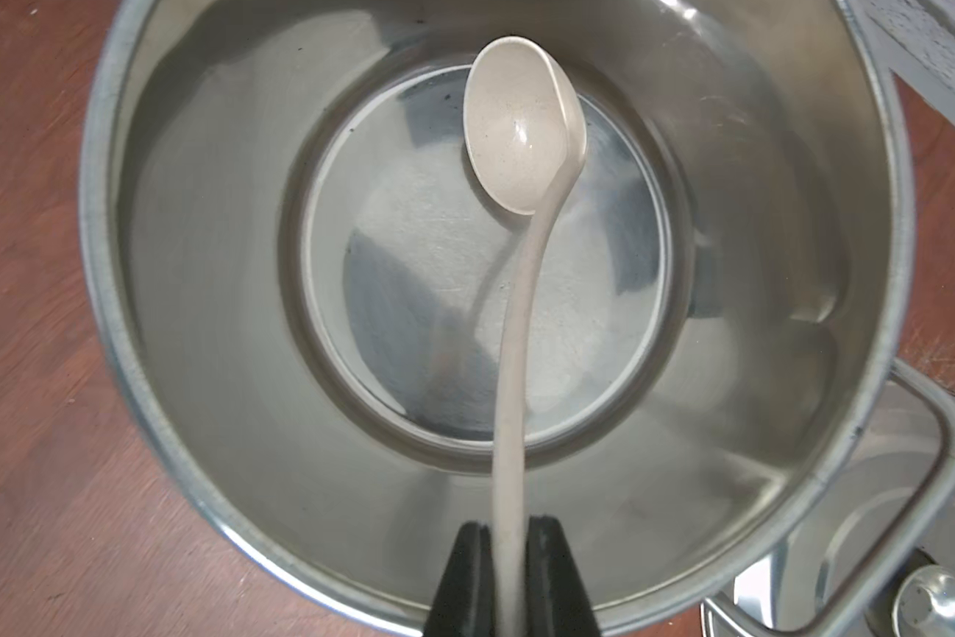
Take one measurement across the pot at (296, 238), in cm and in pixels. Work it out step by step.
True span ≈ 25.5 cm
Edge pixels: (82, 247), (911, 247)
Apparent span = 911 − 82 = 829 px
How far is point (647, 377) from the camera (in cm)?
30.8
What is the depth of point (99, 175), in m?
0.14
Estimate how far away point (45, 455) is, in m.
0.28
